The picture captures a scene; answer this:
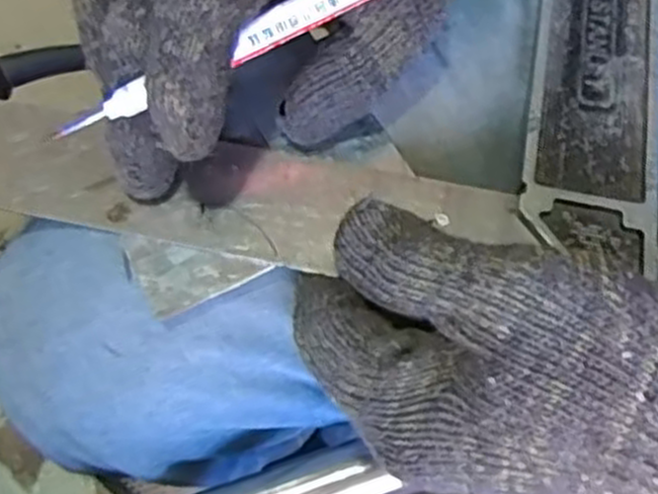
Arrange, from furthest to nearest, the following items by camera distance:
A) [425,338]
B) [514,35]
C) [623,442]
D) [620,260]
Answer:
1. [514,35]
2. [620,260]
3. [425,338]
4. [623,442]

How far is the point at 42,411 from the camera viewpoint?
10.88 inches

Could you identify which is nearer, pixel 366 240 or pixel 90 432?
pixel 366 240

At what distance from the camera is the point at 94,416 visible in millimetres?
269

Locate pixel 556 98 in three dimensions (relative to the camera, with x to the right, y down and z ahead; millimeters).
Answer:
(84, -55, 294)

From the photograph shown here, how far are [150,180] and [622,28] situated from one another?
0.628 feet

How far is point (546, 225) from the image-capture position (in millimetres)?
267

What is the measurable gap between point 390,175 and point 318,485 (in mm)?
118

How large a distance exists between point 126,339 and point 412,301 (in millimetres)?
94

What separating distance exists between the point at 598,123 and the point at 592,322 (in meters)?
0.10

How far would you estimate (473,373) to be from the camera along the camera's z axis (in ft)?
0.72

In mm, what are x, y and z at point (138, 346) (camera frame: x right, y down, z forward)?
(-62, 32, 260)

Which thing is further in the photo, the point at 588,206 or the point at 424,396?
the point at 588,206

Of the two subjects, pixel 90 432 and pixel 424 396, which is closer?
pixel 424 396

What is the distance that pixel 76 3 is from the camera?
272mm

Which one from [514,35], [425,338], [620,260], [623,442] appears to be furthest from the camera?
[514,35]

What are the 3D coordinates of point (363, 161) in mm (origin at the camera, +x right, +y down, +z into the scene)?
(12, -30, 283)

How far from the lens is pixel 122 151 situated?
0.26 meters

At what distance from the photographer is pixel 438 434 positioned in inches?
8.66

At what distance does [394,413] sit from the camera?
22.6 centimetres

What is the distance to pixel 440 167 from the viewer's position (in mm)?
291

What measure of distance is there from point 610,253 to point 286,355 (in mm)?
113

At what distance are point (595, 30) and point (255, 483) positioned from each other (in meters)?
0.22
